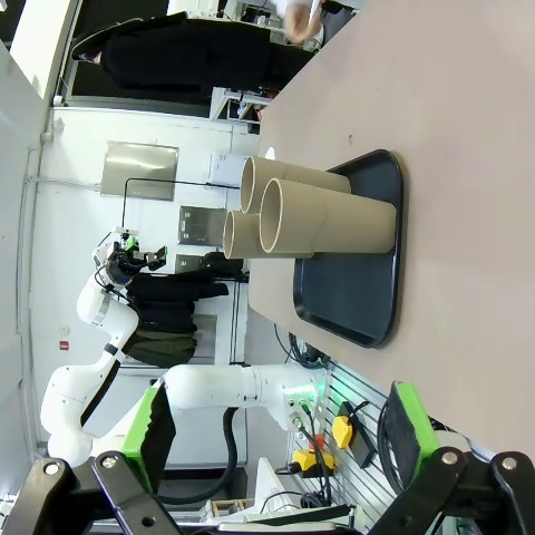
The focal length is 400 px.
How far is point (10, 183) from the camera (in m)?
3.166
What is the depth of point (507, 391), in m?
0.301
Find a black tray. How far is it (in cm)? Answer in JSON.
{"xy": [344, 292], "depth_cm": 61.3}
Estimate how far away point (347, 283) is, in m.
0.609
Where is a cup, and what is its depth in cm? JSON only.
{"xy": [307, 220], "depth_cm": 43.5}
